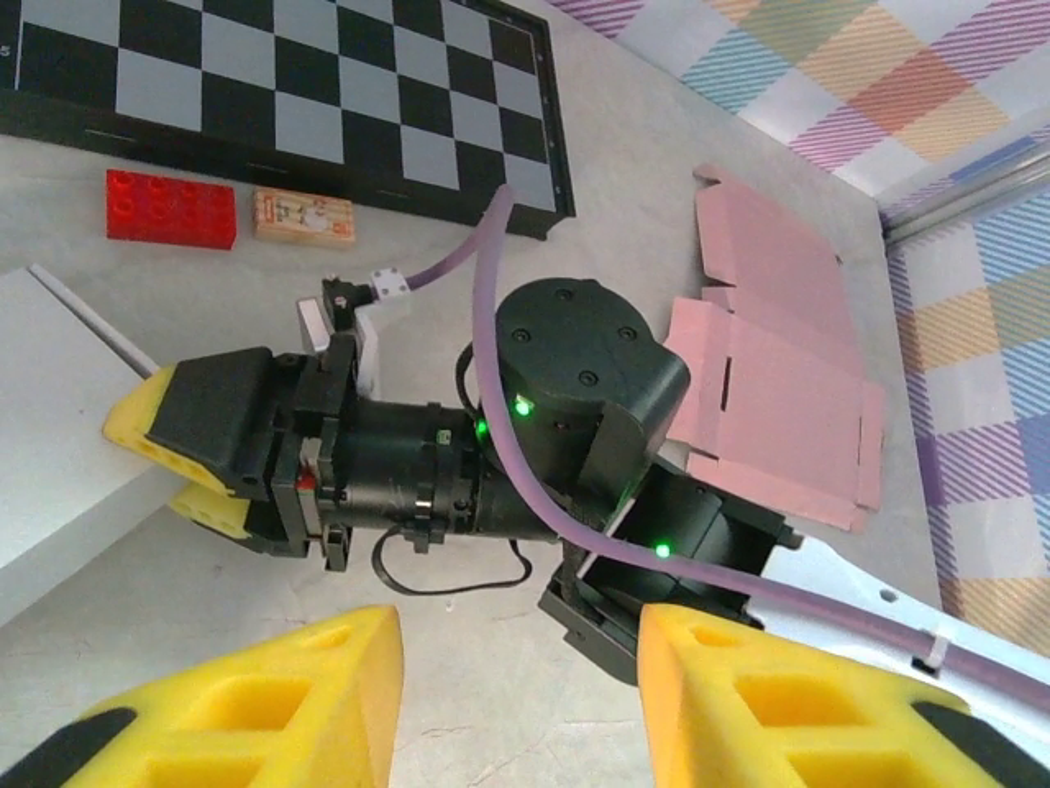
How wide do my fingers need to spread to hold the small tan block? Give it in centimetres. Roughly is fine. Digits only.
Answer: 3
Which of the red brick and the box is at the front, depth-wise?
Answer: box
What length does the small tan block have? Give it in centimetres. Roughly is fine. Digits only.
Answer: 6
